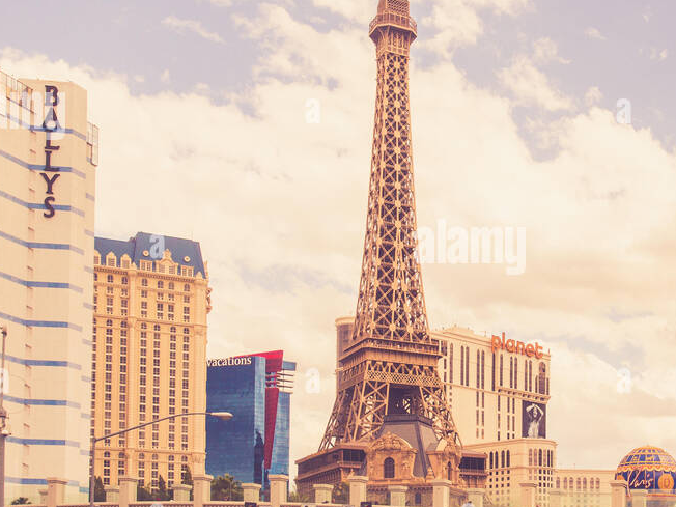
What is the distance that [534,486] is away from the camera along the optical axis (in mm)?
57374

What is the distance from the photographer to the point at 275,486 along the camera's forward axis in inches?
2404

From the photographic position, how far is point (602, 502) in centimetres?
5651

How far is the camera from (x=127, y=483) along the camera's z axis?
63.0 m
